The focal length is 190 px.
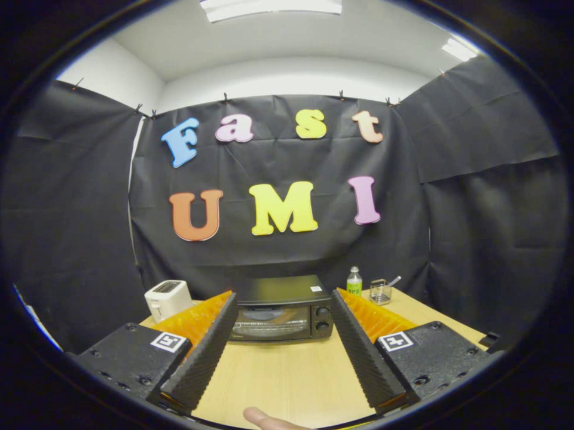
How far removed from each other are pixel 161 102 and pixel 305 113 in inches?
51.47

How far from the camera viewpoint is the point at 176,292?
0.561 metres

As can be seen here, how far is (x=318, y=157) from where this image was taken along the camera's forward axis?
3.563 ft

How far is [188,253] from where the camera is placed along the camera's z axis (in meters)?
0.907

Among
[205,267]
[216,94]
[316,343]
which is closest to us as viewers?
[316,343]

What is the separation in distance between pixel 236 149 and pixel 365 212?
0.850 metres

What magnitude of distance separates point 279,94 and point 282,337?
161.6cm

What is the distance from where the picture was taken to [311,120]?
3.661 feet

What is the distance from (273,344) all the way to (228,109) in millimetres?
1476

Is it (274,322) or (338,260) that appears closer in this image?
(274,322)

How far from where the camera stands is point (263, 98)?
111.2 cm

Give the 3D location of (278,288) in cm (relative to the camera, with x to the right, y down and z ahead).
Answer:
(-2.6, 27.1, 57.6)

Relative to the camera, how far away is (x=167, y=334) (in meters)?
0.061

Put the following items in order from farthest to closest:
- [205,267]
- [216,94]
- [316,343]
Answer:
[216,94] > [205,267] > [316,343]

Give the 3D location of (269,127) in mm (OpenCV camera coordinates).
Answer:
(-106, -630, 1087)

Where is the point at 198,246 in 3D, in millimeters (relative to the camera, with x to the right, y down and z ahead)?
(-467, 191, 925)

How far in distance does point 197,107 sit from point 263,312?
146.1 cm

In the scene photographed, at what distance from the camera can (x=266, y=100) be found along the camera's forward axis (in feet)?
3.651

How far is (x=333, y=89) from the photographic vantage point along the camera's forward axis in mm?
1193

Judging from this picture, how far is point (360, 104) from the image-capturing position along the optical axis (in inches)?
45.45

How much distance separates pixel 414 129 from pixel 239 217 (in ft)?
4.498

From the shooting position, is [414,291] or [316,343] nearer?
[316,343]

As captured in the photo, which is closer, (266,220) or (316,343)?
(316,343)
